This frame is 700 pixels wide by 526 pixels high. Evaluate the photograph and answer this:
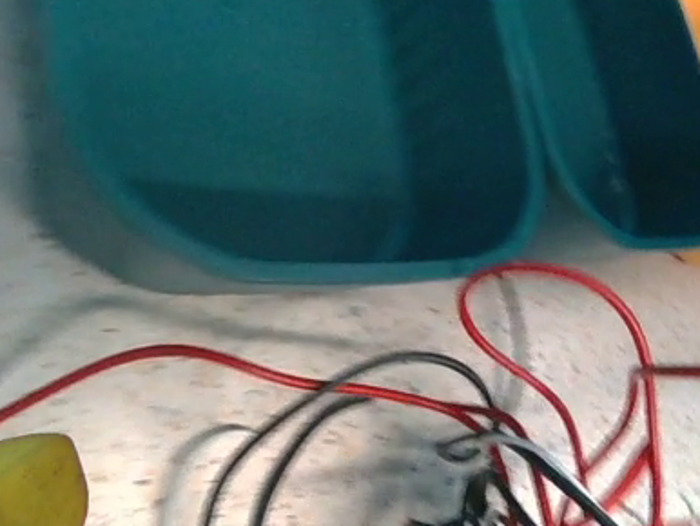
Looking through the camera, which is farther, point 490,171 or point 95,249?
point 490,171

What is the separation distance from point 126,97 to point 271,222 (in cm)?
6.2

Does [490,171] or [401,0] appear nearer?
[490,171]

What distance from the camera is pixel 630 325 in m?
0.351

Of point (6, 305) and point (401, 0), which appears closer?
point (6, 305)

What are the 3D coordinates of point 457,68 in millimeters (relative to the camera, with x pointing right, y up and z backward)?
(43, 78, -274)

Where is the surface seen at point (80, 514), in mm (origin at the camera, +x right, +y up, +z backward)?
(-36, -34, -101)

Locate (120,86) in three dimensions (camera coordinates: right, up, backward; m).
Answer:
(-0.073, 0.057, -0.232)

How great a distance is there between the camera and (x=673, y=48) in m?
0.370

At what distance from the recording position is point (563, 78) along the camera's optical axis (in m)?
0.391

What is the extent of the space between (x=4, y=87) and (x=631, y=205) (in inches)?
12.32

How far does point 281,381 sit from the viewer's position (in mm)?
236

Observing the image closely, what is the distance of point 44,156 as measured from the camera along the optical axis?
0.217m

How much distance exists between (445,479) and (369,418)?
41mm

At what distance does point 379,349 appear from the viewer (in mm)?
268

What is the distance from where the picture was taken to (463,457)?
27.5 centimetres

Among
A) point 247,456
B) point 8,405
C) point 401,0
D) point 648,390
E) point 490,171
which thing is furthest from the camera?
point 648,390

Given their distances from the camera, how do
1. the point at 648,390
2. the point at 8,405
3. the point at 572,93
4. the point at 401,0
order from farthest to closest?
the point at 572,93 → the point at 648,390 → the point at 401,0 → the point at 8,405

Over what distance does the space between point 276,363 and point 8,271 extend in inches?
3.36

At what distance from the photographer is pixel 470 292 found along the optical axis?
304mm

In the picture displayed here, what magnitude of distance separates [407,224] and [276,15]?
9.8cm

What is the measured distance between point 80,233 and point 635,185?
0.304 m

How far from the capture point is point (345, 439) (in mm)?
250
